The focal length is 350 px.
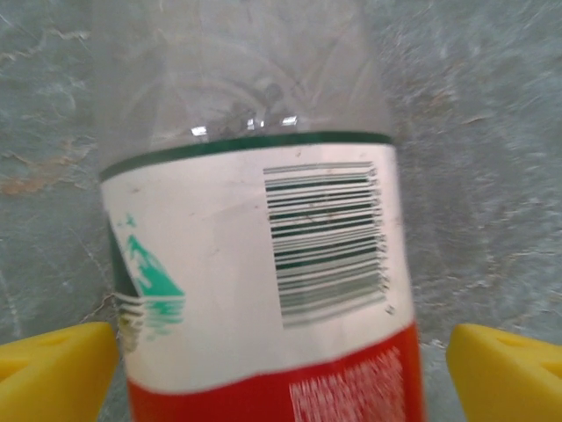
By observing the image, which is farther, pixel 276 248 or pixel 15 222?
pixel 15 222

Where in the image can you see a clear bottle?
(237, 80)

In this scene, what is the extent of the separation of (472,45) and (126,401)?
16.8cm

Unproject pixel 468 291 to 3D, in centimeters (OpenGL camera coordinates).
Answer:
(6.6, -2.8, -11.9)

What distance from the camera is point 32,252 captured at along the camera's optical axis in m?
0.11

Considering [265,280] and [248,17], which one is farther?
[248,17]

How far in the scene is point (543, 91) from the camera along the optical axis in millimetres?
124

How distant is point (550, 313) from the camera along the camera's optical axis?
0.396 feet

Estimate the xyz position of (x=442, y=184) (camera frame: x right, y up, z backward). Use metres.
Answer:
(0.057, 0.010, -0.119)

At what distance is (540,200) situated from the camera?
0.12 m

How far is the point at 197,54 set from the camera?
0.11 m

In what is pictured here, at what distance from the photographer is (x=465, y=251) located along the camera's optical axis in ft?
0.39

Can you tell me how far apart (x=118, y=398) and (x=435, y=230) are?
4.62 inches

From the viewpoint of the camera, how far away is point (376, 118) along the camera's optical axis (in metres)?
0.12

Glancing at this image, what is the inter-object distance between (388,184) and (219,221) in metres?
0.04

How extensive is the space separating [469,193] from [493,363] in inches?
2.47

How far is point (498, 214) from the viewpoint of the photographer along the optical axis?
0.396 ft
